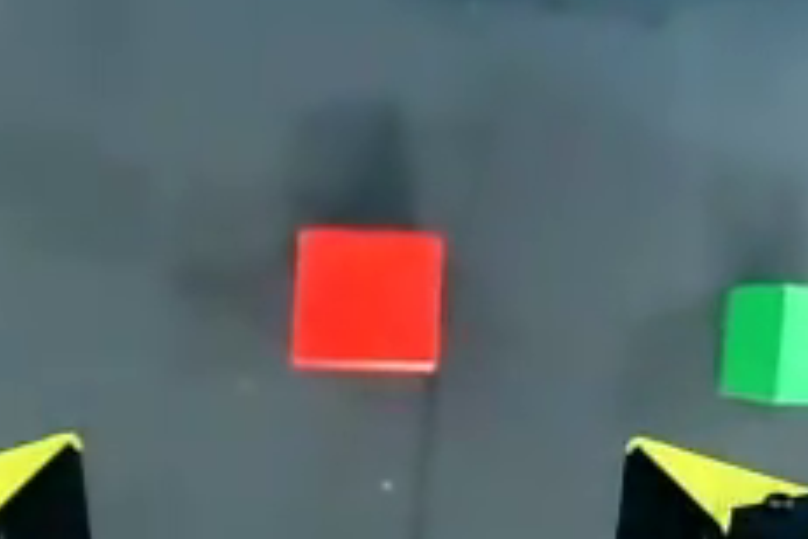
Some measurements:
grip width for the red cube near (372,285): 0.031 metres
spatial distance the red cube near (372,285) to the green cube near (792,351): 0.104 metres
depth reading for the red cube near (372,285): 0.154 metres
